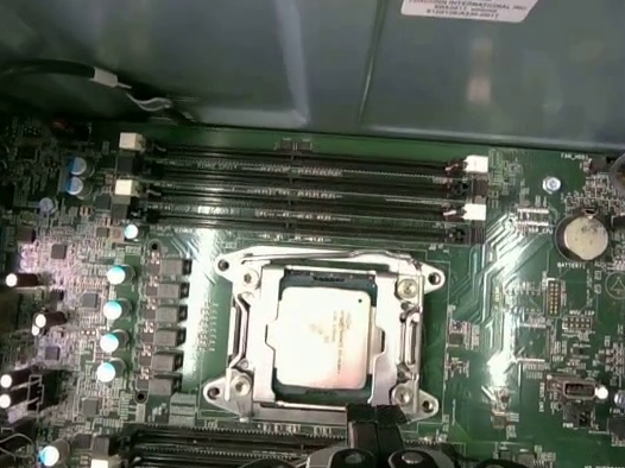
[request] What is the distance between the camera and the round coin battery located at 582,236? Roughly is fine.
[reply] 20 cm
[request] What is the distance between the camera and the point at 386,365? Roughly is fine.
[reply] 20 cm
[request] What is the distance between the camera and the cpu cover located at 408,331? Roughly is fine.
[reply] 20 cm
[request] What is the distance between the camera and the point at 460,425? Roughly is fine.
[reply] 20 cm
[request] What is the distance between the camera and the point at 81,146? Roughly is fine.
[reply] 22 cm
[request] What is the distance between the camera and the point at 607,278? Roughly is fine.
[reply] 21 cm
